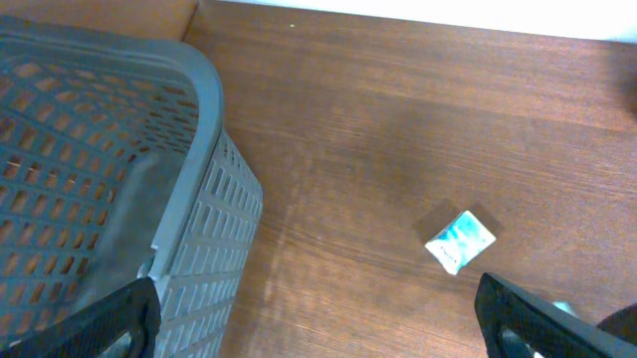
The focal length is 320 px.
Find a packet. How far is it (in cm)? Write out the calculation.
Pixel: (465, 238)
Opposite edges: (439, 260), (481, 224)
Apparent size = √((481 - 439)² + (260 - 224)²) = 55 px
Actual size ≈ 7.4 cm
Depth = focal length × actual size / apparent size = 320 × 7.4 / 55 = 43.1 cm
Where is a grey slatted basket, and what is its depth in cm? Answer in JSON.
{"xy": [131, 194], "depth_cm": 52.8}
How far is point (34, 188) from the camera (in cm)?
37.7
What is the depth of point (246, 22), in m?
0.614
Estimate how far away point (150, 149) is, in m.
0.531
